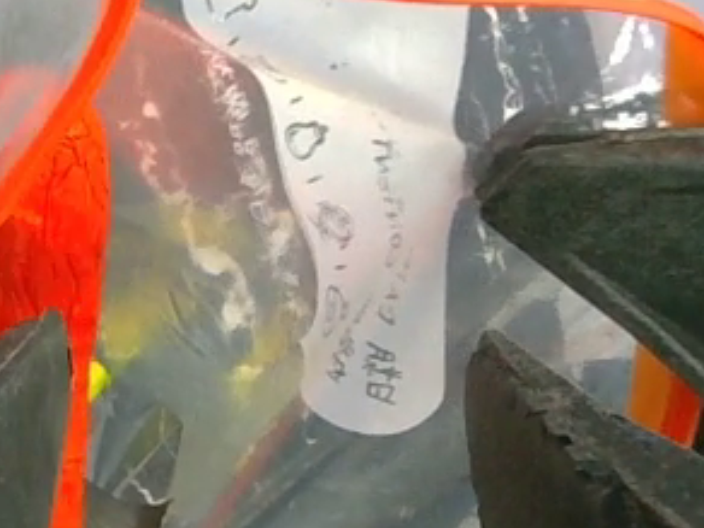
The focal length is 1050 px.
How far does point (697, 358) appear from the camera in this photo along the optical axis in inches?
5.74

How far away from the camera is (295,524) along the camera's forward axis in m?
0.485

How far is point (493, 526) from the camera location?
0.436 feet

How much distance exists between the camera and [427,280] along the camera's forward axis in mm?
161

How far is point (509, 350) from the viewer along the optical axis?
131 millimetres

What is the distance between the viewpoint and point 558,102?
135 millimetres

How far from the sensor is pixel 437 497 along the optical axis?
1.879ft

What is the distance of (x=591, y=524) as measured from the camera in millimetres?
90
